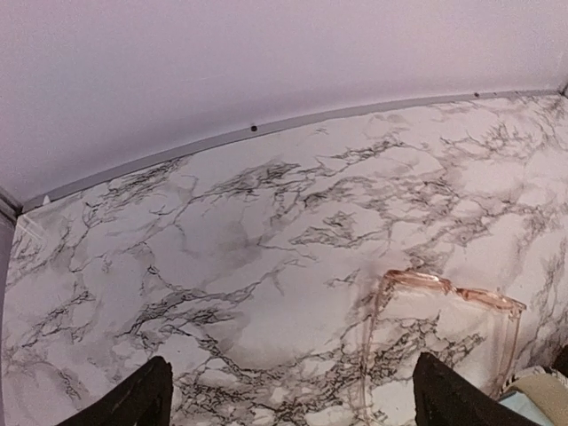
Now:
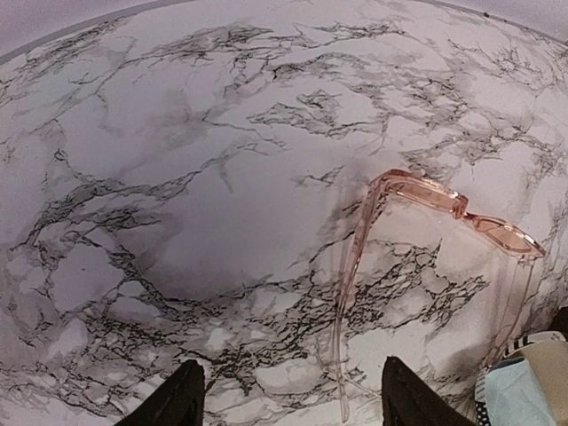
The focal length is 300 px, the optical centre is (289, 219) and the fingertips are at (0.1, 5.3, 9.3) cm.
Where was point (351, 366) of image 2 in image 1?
[375, 409]
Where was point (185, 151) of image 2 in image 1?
[247, 268]
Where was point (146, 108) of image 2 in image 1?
[215, 236]
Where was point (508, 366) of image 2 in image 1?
[504, 399]
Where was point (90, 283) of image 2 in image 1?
[185, 361]
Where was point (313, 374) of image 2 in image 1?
[347, 416]
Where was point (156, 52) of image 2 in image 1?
[215, 190]
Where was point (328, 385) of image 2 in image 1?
[359, 424]
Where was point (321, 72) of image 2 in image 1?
[339, 196]
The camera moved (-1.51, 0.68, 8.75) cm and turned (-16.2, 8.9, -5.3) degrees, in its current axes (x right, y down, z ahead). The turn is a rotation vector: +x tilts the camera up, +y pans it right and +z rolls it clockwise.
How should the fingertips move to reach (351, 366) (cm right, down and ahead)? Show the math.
In image 1: (375, 409)
Lens distortion: too large to triangulate
Depth ≈ 17.0 cm
Right of the camera ≈ 3.9 cm
Down from the camera ≈ 9.2 cm
Offset = (right, down, depth) - fingertips = (3.9, 9.2, 17.0) - (0.1, 5.3, 9.3) = (3.8, 3.9, 7.7) cm
Would the fingertips close on that exact spot? no
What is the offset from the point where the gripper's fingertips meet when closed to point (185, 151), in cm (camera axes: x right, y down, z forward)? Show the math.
In image 1: (247, 268)
Lens distortion: too large to triangulate
Depth ≈ 19.1 cm
Right of the camera ≈ -7.1 cm
Down from the camera ≈ -4.6 cm
Offset = (right, down, depth) - fingertips = (-7.1, -4.6, 19.1) - (0.1, 5.3, 9.3) = (-7.2, -9.9, 9.8) cm
Would the fingertips close on that exact spot? no
